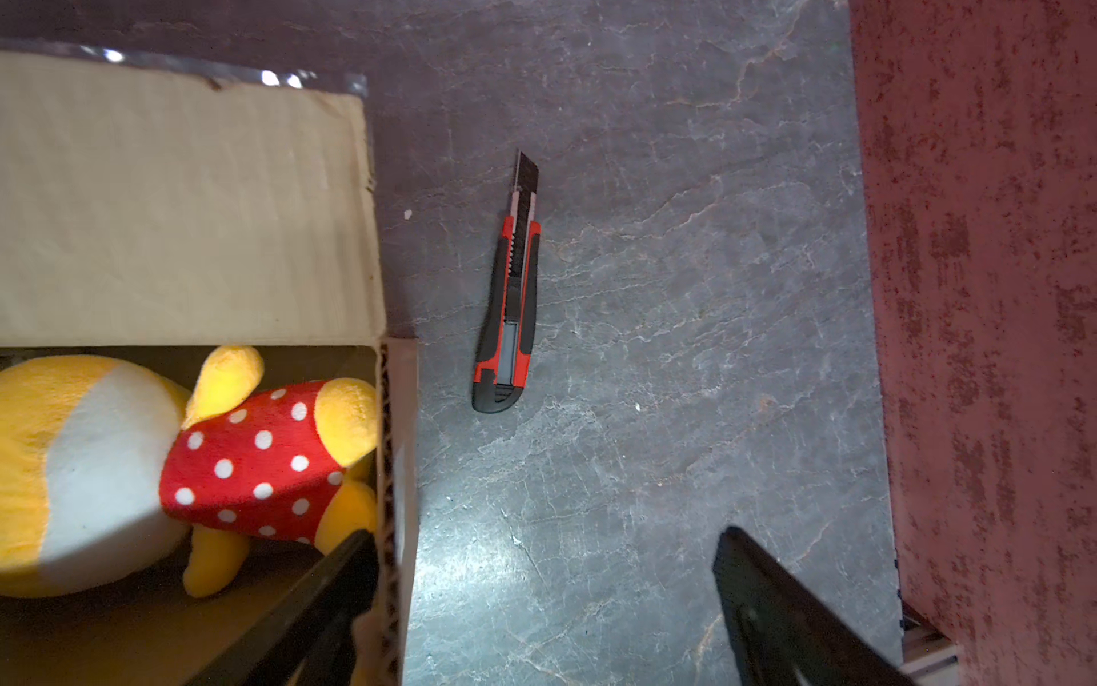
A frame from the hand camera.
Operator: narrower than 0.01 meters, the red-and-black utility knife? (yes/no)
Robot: no
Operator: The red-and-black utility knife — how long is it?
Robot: 0.185 meters
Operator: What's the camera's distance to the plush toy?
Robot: 0.168 meters
